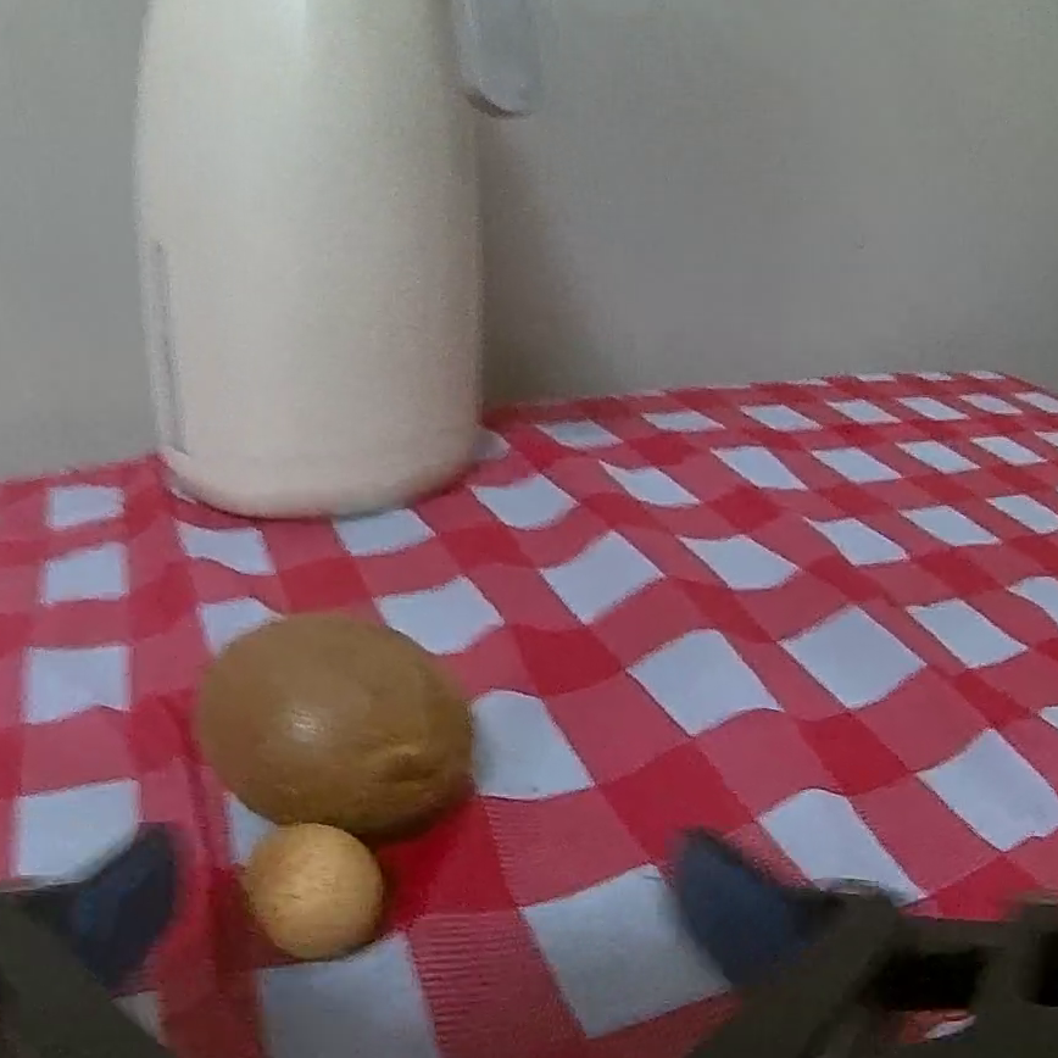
How broad is the small tan fruit at <313, 887>?
(A) 0.015 metres
(B) 0.025 metres
(C) 0.008 metres
B
When you look at this photo, can you tell me which of the two, the cream jug at <308, 226> or the brown kiwi at <337, 724>, is positioned farther away from the camera that took it?
(A) the cream jug
(B) the brown kiwi
A
Which is more close to camera, the small tan fruit at <313, 887> or the red-and-white checked cloth at <858, 653>?
(A) the red-and-white checked cloth
(B) the small tan fruit
B
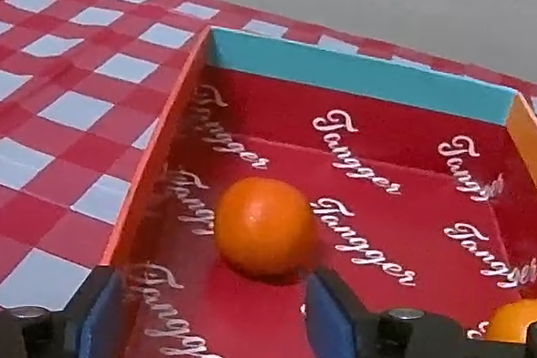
How broad is the mandarin at <262, 225>?
(A) 0.074 metres
(B) 0.038 metres
(C) 0.271 metres
(D) 0.141 metres
B
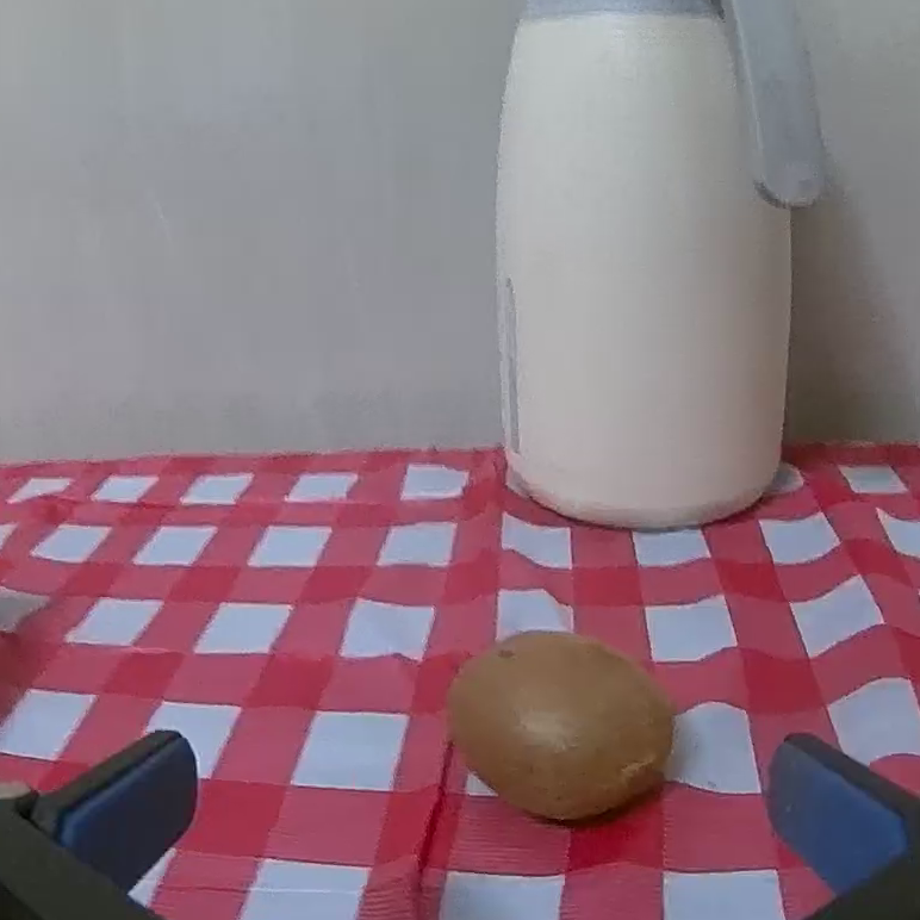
How broad is the brown kiwi at <563, 723>?
(A) 0.056 metres
(B) 0.028 metres
(C) 0.007 metres
(D) 0.014 metres
A
